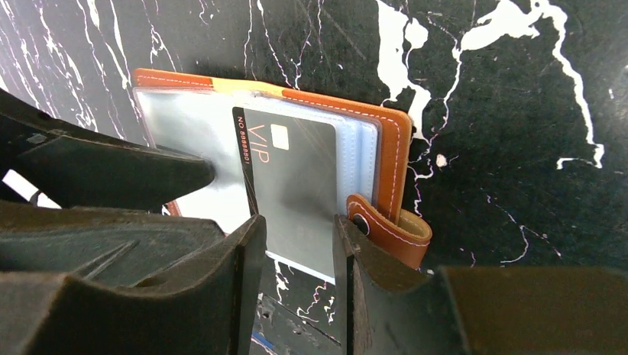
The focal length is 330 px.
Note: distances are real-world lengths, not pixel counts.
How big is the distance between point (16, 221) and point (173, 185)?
0.077 metres

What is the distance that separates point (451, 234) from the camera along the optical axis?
0.128m

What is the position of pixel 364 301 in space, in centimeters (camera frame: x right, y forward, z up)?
(1.0, 6.7, -2.6)

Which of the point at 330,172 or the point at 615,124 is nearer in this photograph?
the point at 615,124

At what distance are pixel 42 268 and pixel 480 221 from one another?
0.524 feet

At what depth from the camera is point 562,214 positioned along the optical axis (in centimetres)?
10.1

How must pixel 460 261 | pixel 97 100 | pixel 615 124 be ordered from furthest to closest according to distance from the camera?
pixel 97 100 > pixel 460 261 > pixel 615 124

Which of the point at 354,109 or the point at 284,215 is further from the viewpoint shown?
the point at 284,215

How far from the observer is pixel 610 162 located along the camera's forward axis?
88mm

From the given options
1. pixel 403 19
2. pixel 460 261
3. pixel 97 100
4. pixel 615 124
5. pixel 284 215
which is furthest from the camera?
pixel 97 100

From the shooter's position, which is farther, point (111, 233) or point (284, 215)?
point (284, 215)

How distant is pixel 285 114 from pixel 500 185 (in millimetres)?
84

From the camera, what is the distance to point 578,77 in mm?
85

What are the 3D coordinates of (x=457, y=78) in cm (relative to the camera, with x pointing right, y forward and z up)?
(4.5, 10.3, 3.1)

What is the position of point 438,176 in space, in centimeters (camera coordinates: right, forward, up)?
(4.5, 12.1, 0.0)

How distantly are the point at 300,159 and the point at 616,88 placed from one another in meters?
0.104

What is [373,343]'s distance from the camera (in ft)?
0.199

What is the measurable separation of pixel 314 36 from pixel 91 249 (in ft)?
0.386

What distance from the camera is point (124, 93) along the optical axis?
0.812 ft

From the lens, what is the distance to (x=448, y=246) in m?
0.131

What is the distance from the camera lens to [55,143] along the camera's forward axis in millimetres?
152

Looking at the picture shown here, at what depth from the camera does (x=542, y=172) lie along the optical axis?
3.92 inches

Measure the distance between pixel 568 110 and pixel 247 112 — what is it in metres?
0.116
